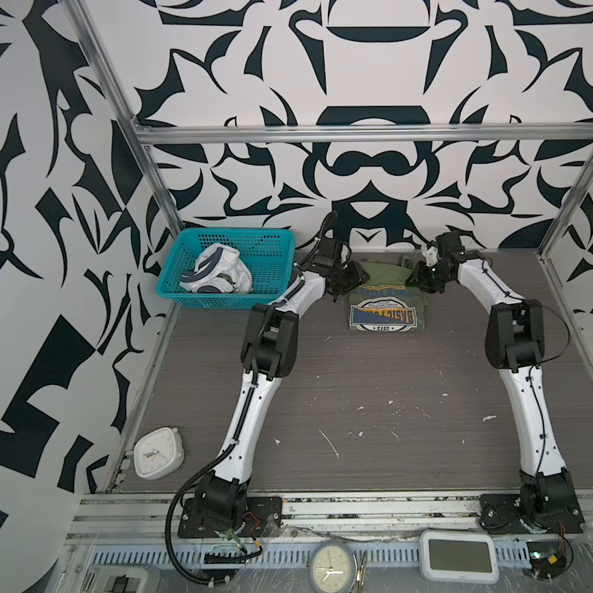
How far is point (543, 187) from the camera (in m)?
1.102
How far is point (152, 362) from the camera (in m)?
1.038
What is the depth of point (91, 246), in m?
0.823
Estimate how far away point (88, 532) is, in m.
0.739
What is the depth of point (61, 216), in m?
0.734
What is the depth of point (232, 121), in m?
0.945
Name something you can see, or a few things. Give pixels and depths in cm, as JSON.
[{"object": "round analog clock", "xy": [332, 563], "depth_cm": 66.9}, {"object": "white digital timer", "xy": [444, 557], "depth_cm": 67.3}]
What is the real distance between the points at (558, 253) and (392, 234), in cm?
55.4
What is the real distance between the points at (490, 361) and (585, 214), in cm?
64.1
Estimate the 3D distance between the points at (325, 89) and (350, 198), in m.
0.311
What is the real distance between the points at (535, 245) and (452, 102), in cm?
60.4
